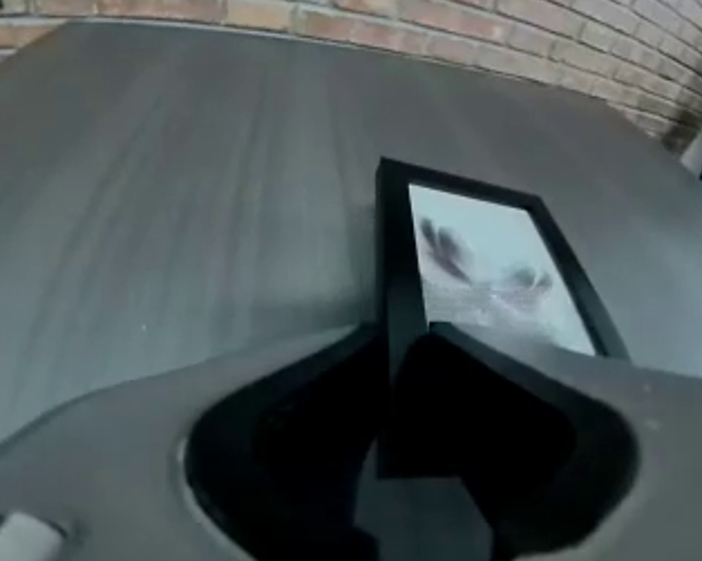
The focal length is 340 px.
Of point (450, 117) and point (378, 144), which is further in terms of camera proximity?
point (450, 117)

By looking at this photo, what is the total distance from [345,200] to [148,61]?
35.4 centimetres

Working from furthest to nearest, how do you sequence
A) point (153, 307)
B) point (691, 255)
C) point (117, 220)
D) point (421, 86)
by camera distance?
point (421, 86) > point (691, 255) > point (117, 220) > point (153, 307)

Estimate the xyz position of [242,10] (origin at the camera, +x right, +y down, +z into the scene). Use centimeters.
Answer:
(-20.4, -42.9, 44.0)

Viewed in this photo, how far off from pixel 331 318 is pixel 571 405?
16.2 cm

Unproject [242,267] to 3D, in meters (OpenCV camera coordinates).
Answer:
(-0.070, -0.007, 0.226)

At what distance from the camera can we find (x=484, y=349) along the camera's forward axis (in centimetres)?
9.4

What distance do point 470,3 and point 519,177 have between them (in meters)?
0.40

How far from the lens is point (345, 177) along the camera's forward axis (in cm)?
29.3

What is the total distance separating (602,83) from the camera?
61.0cm

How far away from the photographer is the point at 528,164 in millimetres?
363

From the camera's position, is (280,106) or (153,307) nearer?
(153,307)

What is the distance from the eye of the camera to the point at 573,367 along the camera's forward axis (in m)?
0.08

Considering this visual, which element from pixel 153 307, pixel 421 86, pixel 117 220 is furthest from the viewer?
pixel 421 86

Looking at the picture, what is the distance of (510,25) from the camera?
1.595 ft

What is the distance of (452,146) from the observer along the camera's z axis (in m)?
0.36

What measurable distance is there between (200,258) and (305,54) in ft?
1.33

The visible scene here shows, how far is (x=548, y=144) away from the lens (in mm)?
407

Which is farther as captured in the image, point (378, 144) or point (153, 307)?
point (378, 144)

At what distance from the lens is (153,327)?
193 mm

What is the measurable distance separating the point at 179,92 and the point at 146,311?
27.2cm

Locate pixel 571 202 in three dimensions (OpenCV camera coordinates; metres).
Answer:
(0.247, -0.075, 0.327)

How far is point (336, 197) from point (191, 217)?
0.11 metres
